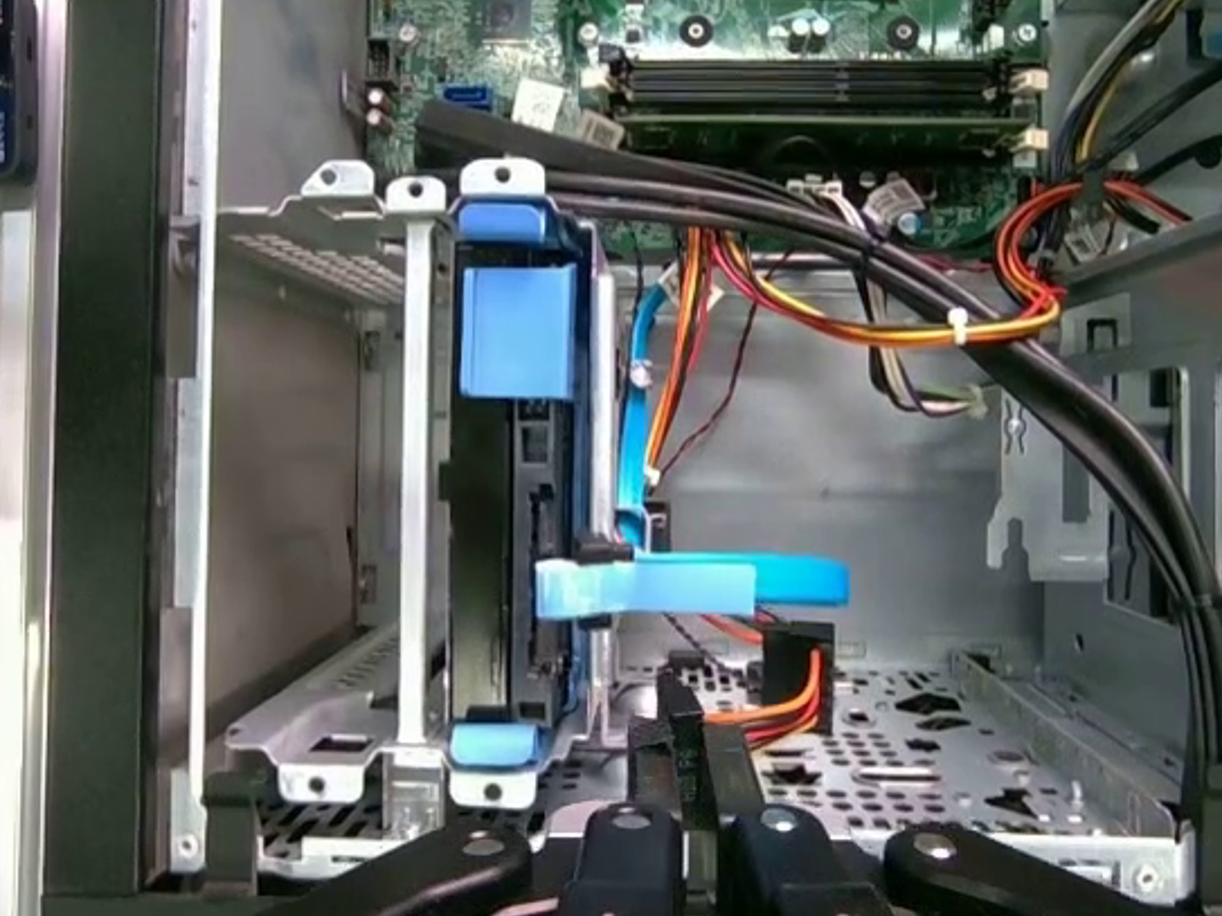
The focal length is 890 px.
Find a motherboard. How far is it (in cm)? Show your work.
Location: (782, 16)
Endpoints: (370, 55), (1040, 55)
Apparent size = 1040 - 370 = 670 px
Physical size ≈ 24.0 cm
Depth = focal length × physical size / apparent size = 890 × 24.0 / 670 = 31.9 cm
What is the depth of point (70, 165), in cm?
16.7
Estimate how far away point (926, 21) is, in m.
0.319
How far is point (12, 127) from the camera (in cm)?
33.4
